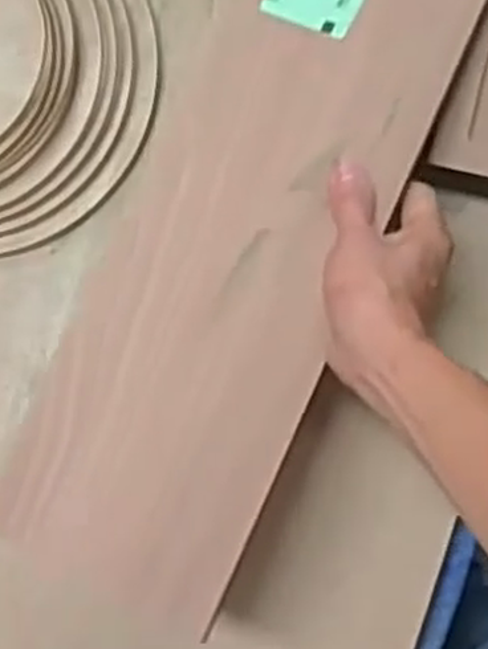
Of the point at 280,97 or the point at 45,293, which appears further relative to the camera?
the point at 45,293

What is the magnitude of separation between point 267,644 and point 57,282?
0.290 metres

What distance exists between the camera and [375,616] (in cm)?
66.4

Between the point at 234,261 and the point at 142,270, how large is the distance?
5.8 centimetres

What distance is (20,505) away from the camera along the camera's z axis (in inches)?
22.72

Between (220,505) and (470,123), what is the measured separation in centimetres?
29.2

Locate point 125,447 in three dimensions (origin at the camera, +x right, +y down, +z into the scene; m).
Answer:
(-0.072, 0.074, 0.582)

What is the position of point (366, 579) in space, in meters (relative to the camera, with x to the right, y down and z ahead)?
(0.082, 0.172, 0.665)

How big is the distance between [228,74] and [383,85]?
0.099 meters

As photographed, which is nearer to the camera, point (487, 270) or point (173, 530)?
point (173, 530)

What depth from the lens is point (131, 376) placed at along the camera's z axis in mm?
589

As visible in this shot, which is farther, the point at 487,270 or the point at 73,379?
the point at 487,270

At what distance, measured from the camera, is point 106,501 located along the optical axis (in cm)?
57.7

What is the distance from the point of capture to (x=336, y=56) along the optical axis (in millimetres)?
616

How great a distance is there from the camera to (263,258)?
588 mm

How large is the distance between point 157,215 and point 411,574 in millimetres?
294

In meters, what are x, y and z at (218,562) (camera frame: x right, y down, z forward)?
(-0.015, 0.137, 0.563)

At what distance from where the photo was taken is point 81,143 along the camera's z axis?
69.4 centimetres

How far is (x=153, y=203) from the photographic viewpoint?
61.5 centimetres

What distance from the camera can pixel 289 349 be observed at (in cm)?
57.1

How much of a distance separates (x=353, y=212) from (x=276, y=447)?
14.4cm
